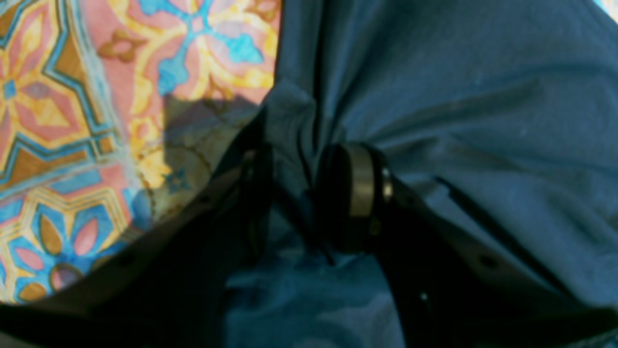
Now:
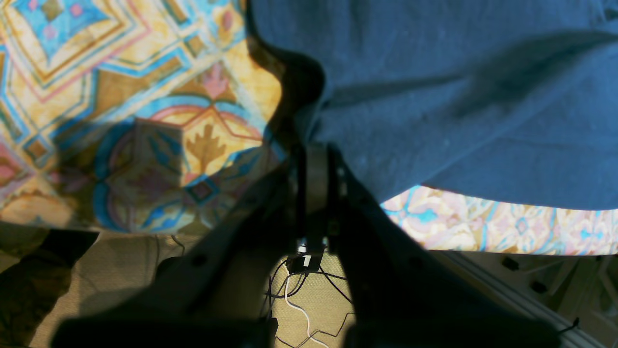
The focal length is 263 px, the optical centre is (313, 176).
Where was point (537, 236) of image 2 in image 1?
out of view
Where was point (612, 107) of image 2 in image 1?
out of view
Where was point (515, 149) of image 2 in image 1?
out of view
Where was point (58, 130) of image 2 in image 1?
out of view
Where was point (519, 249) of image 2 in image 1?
out of view
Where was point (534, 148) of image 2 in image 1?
out of view
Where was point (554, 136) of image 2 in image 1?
out of view
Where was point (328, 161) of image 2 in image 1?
on the gripper
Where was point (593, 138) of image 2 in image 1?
out of view
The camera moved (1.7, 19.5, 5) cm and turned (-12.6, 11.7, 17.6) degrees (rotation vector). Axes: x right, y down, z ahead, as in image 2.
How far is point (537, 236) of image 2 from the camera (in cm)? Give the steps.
In image 1: out of view, so can't triangulate
Depth ≈ 22.7 cm
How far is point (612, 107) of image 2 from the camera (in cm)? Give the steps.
In image 1: out of view, so can't triangulate
Depth ≈ 18.1 cm
